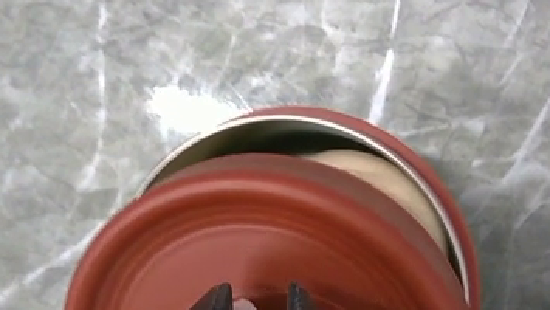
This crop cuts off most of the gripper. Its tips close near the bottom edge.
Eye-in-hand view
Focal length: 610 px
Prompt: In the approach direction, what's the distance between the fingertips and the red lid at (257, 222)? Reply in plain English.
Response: Something like 2cm.

